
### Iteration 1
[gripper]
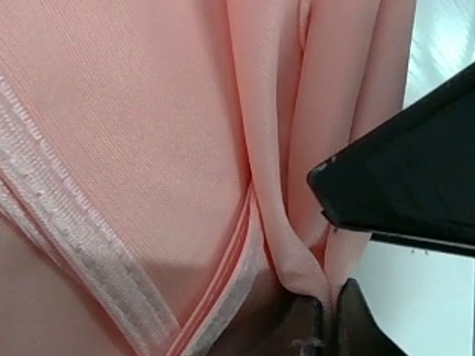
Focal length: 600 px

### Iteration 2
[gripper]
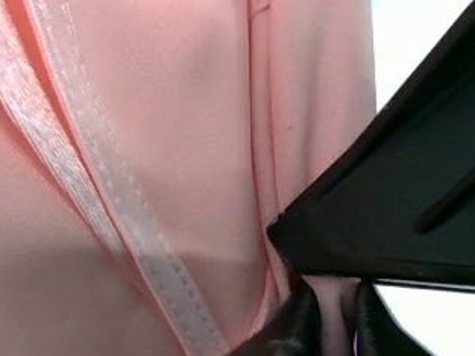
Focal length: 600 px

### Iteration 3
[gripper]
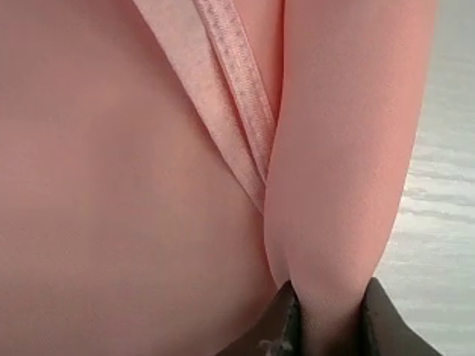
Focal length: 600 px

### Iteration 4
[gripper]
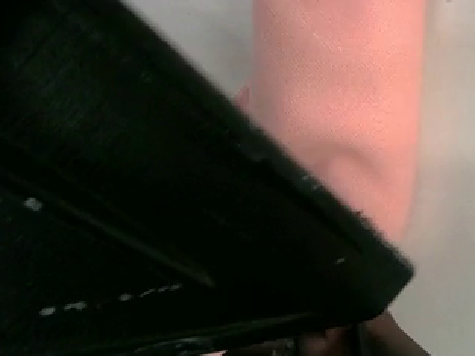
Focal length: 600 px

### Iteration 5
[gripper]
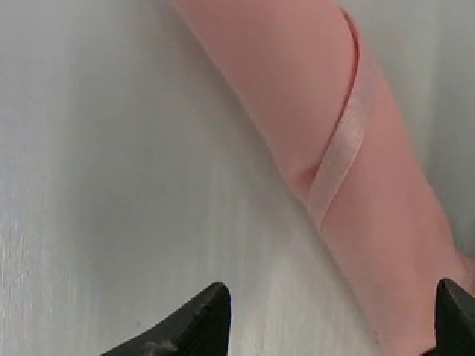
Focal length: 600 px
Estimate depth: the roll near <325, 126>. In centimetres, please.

16.9

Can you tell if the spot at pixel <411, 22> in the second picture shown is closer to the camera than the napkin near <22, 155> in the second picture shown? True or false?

false

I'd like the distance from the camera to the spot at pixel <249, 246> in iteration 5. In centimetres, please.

19.7

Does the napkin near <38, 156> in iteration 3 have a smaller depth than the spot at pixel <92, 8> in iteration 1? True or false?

false

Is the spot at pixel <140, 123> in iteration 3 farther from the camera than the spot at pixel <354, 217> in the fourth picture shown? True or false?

true

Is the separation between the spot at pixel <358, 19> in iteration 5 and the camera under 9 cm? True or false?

false

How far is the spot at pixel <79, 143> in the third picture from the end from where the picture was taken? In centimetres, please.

15.3

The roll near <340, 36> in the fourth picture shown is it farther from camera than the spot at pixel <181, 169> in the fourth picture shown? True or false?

true

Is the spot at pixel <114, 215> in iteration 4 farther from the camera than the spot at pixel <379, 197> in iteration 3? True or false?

false

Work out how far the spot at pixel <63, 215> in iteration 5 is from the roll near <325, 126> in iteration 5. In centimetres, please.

8.0

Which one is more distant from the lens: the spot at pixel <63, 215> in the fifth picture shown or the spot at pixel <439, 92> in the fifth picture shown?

spot at pixel <439, 92> in the fifth picture shown

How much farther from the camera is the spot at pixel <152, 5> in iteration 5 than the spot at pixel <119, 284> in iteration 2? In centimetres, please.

7.5

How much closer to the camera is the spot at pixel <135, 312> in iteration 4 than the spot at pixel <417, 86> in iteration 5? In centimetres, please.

12.6

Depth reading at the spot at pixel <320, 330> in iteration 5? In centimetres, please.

20.5

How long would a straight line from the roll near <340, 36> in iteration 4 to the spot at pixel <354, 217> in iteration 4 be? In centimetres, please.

5.2

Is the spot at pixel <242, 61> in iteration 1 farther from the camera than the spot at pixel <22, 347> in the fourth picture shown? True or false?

true

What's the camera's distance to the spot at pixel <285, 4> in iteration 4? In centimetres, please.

12.9

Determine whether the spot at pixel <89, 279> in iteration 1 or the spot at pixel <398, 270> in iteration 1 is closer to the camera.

spot at pixel <89, 279> in iteration 1

